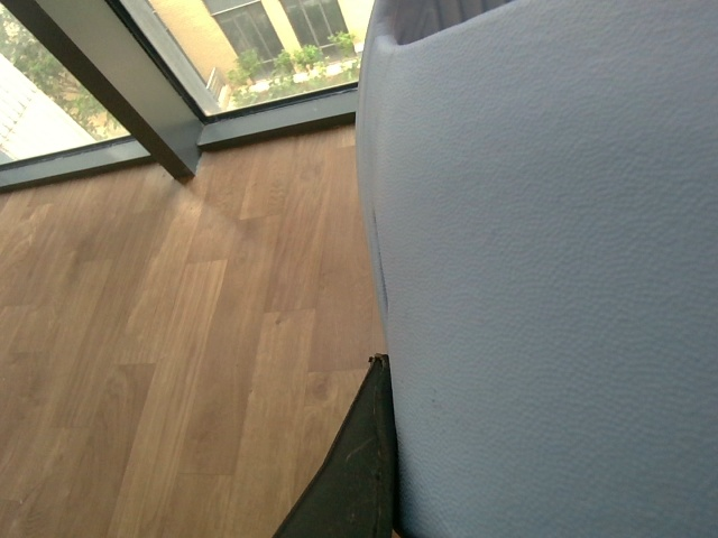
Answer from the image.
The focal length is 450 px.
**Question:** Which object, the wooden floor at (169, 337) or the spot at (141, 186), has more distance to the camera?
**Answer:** The spot at (141, 186).

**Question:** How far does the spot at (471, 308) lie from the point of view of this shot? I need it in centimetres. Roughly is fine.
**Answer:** 6 centimetres.

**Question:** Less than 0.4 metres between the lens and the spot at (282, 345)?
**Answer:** No.

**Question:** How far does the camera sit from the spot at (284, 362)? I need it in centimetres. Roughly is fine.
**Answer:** 73 centimetres.

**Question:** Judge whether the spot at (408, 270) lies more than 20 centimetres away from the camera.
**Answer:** No.

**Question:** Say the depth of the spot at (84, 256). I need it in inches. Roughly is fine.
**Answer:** 41 inches.

